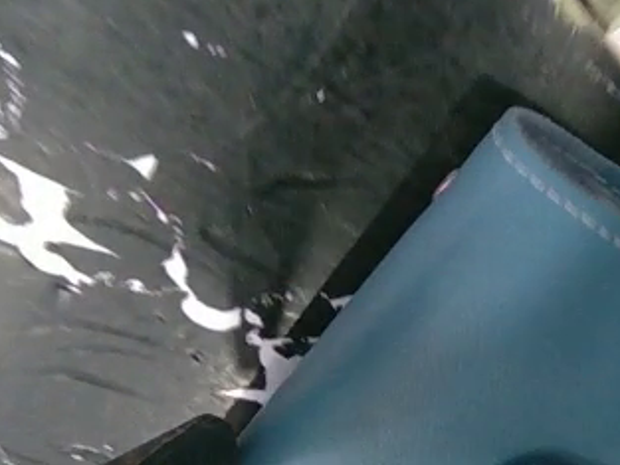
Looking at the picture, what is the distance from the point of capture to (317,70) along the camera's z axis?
0.131 metres

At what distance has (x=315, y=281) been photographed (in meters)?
0.149

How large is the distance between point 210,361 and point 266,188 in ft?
0.122

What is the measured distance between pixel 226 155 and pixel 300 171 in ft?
0.037

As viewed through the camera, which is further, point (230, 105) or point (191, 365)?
point (191, 365)

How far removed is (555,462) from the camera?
0.136 m

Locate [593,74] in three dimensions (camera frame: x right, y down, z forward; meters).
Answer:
(0.041, -0.024, 0.124)

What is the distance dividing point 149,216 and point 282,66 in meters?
0.034

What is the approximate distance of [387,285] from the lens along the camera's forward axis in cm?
13.1

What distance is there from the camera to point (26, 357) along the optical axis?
166 mm

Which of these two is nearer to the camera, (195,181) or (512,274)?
(512,274)

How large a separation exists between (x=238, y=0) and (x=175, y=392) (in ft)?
0.243

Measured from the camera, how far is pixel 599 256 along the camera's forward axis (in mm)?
117

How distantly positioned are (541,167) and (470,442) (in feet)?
0.162

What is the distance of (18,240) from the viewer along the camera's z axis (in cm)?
15.4

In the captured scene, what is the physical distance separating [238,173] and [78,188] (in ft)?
0.084

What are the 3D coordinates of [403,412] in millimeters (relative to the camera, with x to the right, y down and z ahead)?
(15, 29, 137)

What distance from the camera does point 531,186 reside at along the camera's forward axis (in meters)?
0.115

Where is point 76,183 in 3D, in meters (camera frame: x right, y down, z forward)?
(-0.035, -0.007, 0.146)

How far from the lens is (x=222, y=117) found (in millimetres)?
137

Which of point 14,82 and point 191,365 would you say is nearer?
point 14,82
